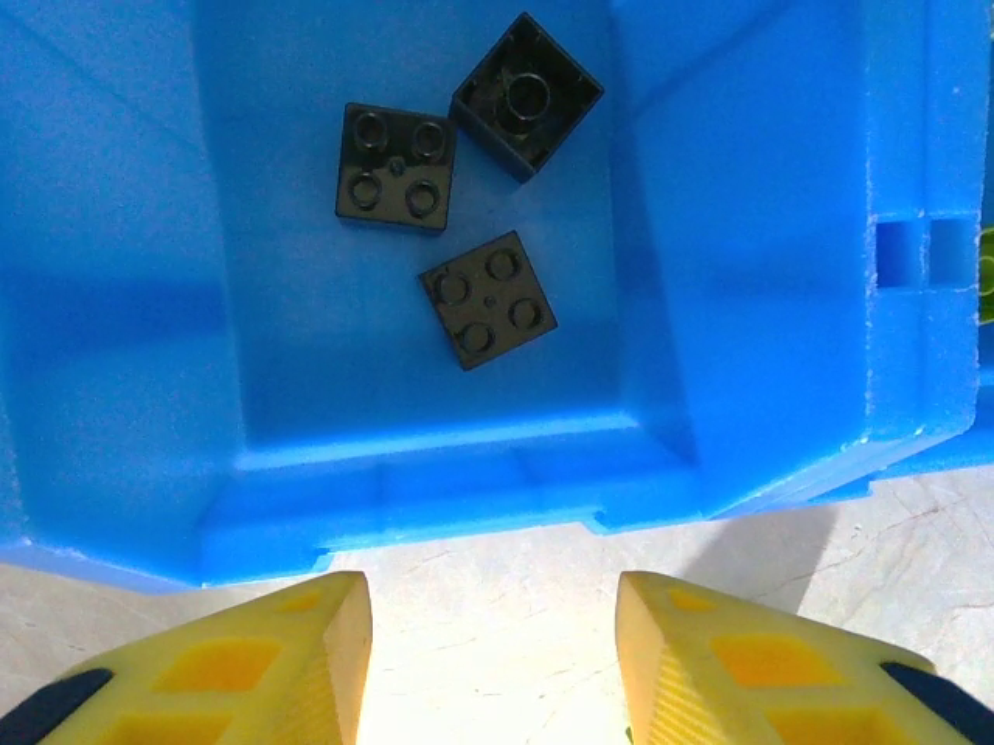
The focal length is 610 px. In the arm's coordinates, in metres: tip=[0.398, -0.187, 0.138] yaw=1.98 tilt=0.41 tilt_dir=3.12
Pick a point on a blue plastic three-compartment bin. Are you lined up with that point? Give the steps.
Blue plastic three-compartment bin: at (239, 402)
Spot straight below the gripper: (445, 493)
Offset right in the image: about -0.059 m
Offset up in the image: about 0.019 m
Image right, in the arm's axes = (cos(yaw), sin(yaw)) = (cos(1.98), sin(1.98)) = (-0.398, 0.917)
Image up, in the arm's axes = (-sin(yaw), cos(yaw)) = (-0.917, -0.398)
Move = offset right * image right + offset up * image up = -0.059 * (-0.398, 0.917) + 0.019 * (-0.917, -0.398) = (0.006, -0.062) m
New position = tip + move = (0.398, -0.187) + (0.006, -0.062) = (0.404, -0.249) m
Distance to move = sqrt(0.006^2 + (-0.062)^2) = 0.062 m
Lined up (within 0.02 m)? 0.062 >= 0.02, so no
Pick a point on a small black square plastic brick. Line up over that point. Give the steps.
Small black square plastic brick: at (525, 97)
Spot straight below the gripper: (445, 493)
Offset right in the image: about 0.027 m
Offset up in the image: about 0.108 m
Image right, in the arm's axes = (cos(yaw), sin(yaw)) = (cos(1.98), sin(1.98)) = (-0.398, 0.917)
Image up, in the arm's axes = (-sin(yaw), cos(yaw)) = (-0.917, -0.398)
Move = offset right * image right + offset up * image up = 0.027 * (-0.398, 0.917) + 0.108 * (-0.917, -0.398) = (-0.110, -0.018) m
New position = tip + move = (0.398, -0.187) + (-0.110, -0.018) = (0.288, -0.205) m
Distance to move = sqrt((-0.110)^2 + (-0.018)^2) = 0.111 m
Already lined up (within 0.02 m)? 0.111 >= 0.02, so no
